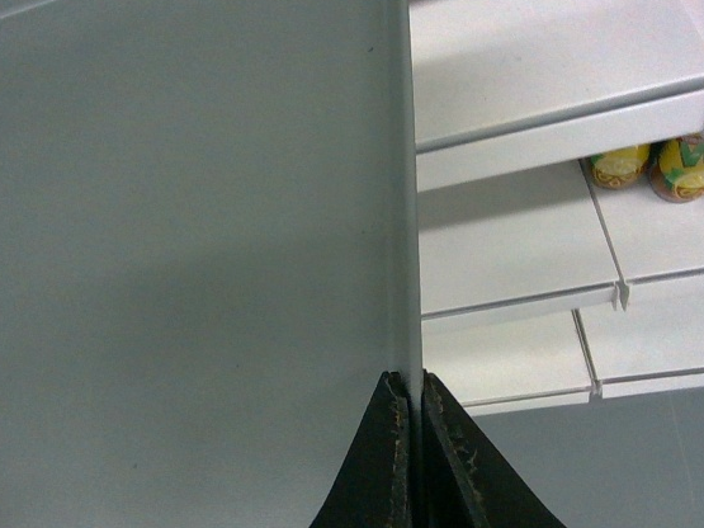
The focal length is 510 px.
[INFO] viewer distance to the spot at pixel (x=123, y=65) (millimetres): 174
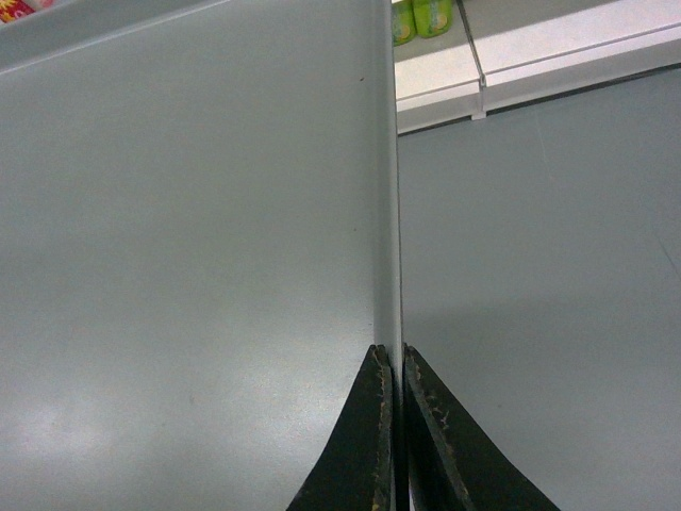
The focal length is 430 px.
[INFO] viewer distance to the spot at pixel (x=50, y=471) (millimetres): 121
